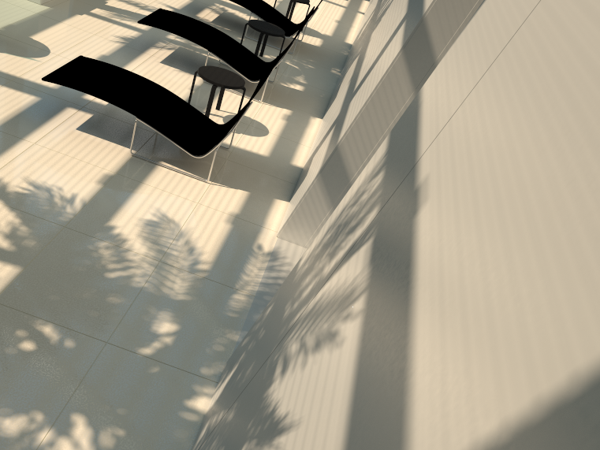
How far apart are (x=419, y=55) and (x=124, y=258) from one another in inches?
110

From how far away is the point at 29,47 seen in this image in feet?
27.8

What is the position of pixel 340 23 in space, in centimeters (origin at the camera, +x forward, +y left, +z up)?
(1451, -78, 398)

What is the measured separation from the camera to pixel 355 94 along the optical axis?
702 cm

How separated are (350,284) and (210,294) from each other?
9.46 feet

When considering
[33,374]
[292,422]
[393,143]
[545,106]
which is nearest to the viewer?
[545,106]

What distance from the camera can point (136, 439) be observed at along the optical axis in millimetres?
3911

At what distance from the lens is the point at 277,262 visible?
20.0ft

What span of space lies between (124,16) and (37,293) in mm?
6896

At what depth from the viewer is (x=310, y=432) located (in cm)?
204

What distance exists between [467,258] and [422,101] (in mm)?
1886

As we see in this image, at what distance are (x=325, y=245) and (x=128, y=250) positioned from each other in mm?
2402

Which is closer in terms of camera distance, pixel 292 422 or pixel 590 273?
pixel 590 273

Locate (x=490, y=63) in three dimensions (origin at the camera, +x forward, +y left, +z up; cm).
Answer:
(264, -69, 58)

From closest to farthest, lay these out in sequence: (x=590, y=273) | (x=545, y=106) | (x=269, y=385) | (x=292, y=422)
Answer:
(x=590, y=273) < (x=545, y=106) < (x=292, y=422) < (x=269, y=385)

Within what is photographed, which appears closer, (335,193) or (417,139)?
(417,139)

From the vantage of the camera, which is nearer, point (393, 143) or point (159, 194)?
point (393, 143)

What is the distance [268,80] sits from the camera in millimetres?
10111

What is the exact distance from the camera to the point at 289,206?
22.5 ft

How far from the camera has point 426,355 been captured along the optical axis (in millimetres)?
1582

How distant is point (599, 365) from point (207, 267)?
4.85 metres

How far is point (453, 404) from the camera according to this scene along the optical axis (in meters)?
1.32

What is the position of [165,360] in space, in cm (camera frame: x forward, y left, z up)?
(457, 92, -92)
